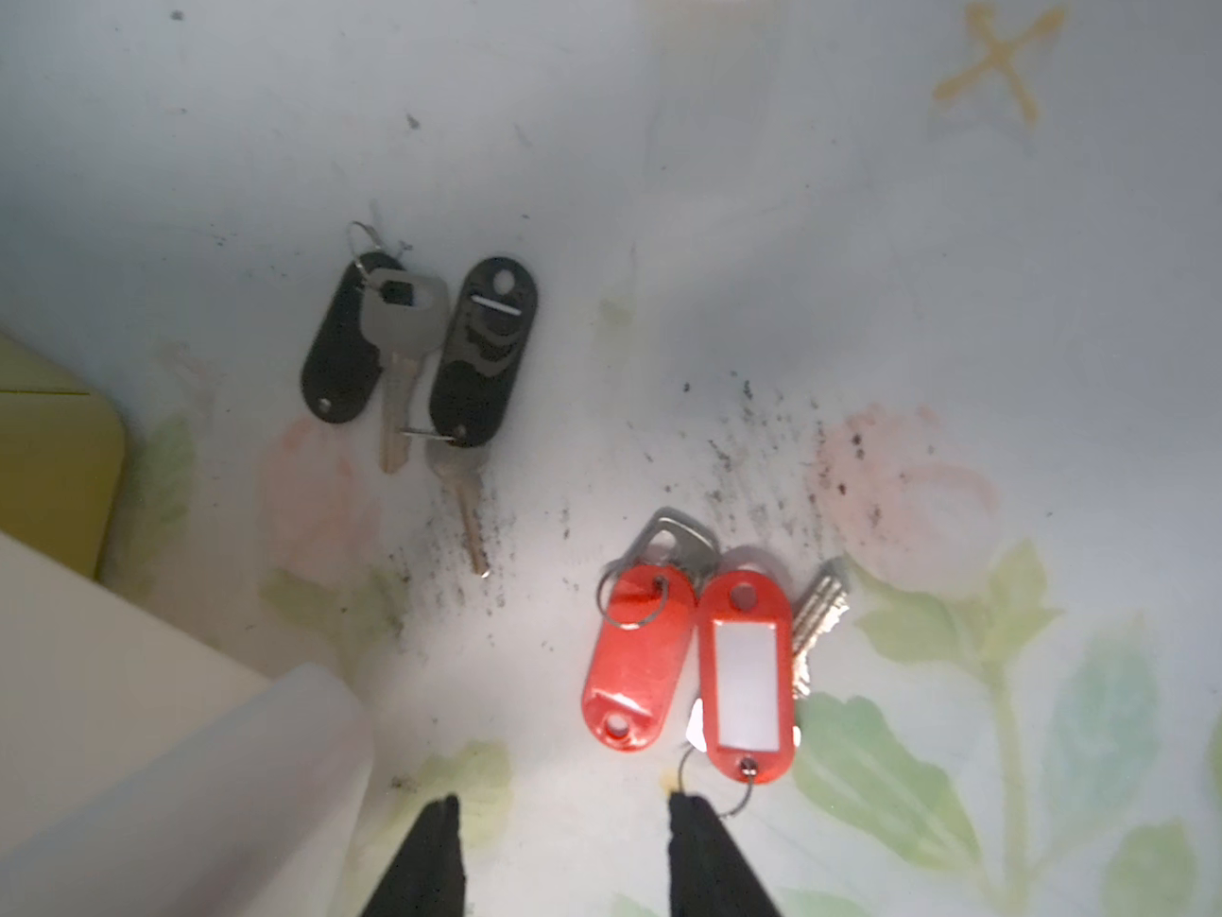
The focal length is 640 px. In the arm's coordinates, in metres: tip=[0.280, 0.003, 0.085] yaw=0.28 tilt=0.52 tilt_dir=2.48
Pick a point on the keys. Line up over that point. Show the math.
Keys: at (748, 683)
Going straight down, the gripper lands at: (640, 660)
Error right in the image ~ 0.026 m
Error up in the image ~ -0.003 m
Image right, in the arm's axes = (cos(yaw), sin(yaw)) = (cos(0.28), sin(0.28)) = (0.961, 0.276)
Image up, in the arm's axes = (-sin(yaw), cos(yaw)) = (-0.276, 0.961)
Move = error right * image right + error up * image up = 0.026 * (0.961, 0.276) + (-0.003) * (-0.276, 0.961) = (0.026, 0.004) m
New position = tip + move = (0.280, 0.003) + (0.026, 0.004) = (0.306, 0.007) m
Distance to move = sqrt(0.026**2 + 0.004**2) = 0.026 m
Lined up before moving (within 0.02 m)? 0.026 >= 0.02, so no
